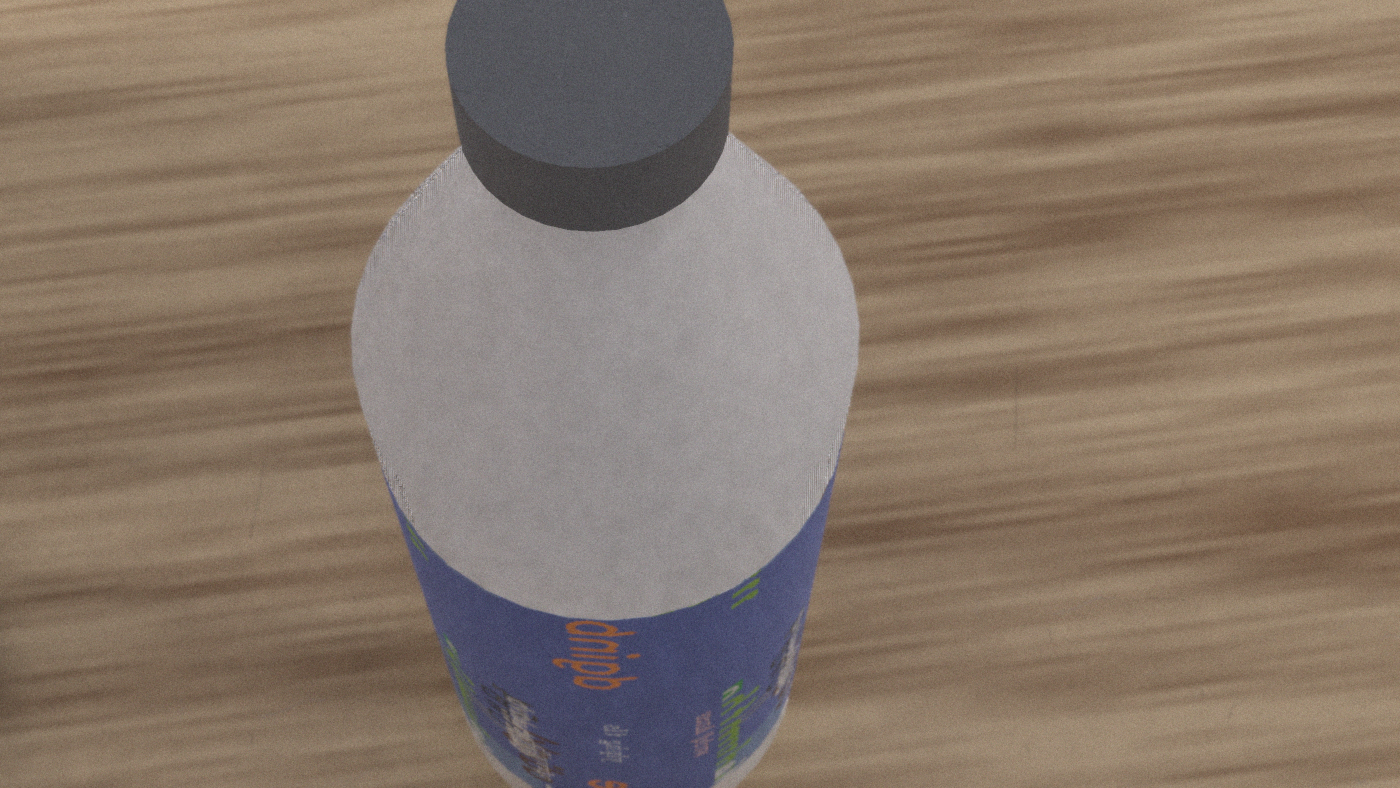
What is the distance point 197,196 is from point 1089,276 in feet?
0.657

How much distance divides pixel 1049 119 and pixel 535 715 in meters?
0.207

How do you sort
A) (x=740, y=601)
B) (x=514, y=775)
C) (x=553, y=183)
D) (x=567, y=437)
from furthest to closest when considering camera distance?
1. (x=514, y=775)
2. (x=740, y=601)
3. (x=567, y=437)
4. (x=553, y=183)

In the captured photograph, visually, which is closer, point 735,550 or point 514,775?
point 735,550

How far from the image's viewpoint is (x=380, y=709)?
1.301ft

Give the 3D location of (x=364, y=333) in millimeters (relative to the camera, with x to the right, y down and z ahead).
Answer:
(-44, -8, 259)

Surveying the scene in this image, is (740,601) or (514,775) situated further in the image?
(514,775)

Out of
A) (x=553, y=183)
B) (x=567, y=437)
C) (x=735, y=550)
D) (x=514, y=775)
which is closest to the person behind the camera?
(x=553, y=183)

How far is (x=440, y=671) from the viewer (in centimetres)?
40.0

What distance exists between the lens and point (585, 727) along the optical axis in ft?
1.054

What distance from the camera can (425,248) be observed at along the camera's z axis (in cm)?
24.0

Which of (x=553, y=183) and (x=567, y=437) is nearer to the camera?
(x=553, y=183)

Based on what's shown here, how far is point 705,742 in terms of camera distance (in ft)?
1.125

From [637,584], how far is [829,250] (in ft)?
0.167

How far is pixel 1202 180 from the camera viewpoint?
1.481ft

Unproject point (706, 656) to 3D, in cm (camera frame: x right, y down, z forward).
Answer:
(0.1, 3.9, 29.6)

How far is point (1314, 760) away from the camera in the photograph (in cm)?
39.5

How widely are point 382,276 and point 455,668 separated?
10.5cm

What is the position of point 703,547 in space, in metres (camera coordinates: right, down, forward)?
(0.000, 0.020, 0.252)

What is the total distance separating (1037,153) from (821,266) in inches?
8.27

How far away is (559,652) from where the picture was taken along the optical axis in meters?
0.286

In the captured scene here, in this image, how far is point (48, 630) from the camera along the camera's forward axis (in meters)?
0.402
